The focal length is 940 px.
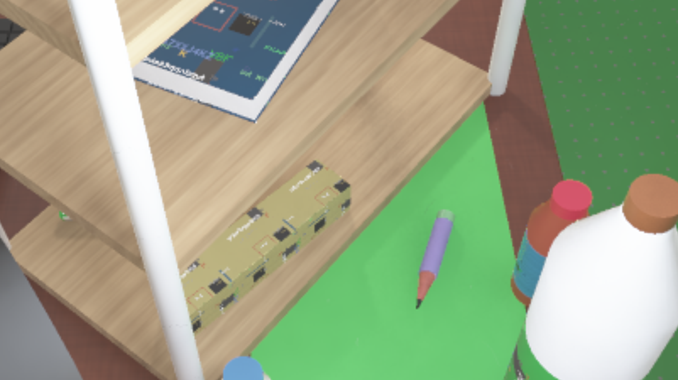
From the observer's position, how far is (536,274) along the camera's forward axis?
80.6cm

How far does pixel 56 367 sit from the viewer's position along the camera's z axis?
0.30 meters

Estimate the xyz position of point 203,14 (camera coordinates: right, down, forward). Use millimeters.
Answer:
(-104, -135, 727)

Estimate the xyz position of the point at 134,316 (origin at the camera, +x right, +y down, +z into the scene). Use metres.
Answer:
(-0.181, 0.112, 0.816)

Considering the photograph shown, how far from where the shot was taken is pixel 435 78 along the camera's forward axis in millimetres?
994

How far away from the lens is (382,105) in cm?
97.0

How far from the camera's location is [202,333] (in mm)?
807

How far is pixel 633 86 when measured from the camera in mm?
1975

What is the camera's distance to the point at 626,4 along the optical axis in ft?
6.97

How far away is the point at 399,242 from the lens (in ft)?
2.91

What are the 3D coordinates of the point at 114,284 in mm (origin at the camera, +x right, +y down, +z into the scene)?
(-203, 85, 836)

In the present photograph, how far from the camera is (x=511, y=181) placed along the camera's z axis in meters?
0.93
